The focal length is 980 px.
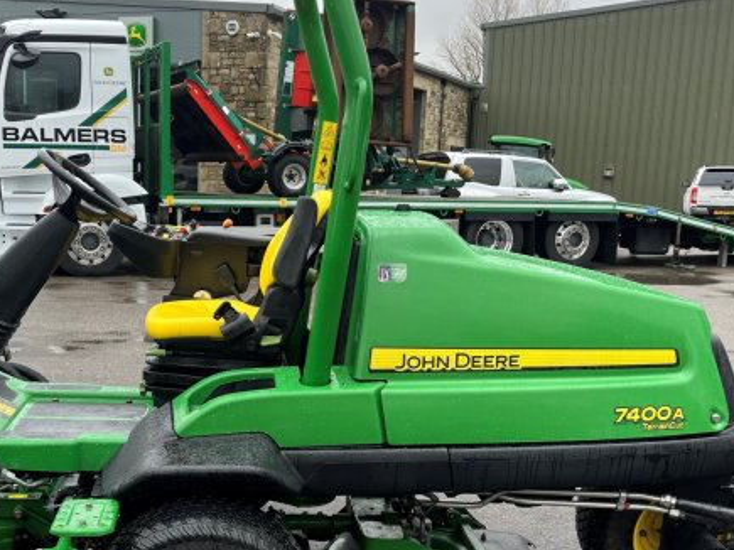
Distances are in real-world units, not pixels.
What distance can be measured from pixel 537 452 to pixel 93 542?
1358 mm

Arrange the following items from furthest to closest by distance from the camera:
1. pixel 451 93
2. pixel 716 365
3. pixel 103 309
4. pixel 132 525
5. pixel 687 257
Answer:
1. pixel 451 93
2. pixel 687 257
3. pixel 103 309
4. pixel 716 365
5. pixel 132 525

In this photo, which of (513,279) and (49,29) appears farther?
(49,29)

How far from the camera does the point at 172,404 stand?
3000 millimetres

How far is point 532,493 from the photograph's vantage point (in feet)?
9.96

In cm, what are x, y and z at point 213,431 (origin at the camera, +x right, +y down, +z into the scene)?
(-45, 45, 280)

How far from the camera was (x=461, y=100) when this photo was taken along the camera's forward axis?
3050cm

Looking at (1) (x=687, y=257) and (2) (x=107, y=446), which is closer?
(2) (x=107, y=446)

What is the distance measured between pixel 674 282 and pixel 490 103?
1780 cm

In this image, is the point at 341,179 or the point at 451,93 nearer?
the point at 341,179

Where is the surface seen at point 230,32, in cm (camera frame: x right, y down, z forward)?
(-283, -497, 2027)

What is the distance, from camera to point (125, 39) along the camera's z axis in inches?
466

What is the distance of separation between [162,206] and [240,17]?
856 centimetres

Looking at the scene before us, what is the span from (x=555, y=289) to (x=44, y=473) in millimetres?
1770

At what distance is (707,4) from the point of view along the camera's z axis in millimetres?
27896

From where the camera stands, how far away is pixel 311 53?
11.2 feet

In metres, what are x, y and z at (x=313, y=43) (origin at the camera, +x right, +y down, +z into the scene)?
(-0.19, -0.79, 3.39)

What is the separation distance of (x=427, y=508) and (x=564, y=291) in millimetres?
986

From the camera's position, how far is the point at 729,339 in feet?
30.5

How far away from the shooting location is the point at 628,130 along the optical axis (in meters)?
28.9

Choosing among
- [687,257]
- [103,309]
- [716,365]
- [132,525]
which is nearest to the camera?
[132,525]

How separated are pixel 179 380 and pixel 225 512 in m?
0.65

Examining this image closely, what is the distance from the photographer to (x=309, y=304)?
3.13 m
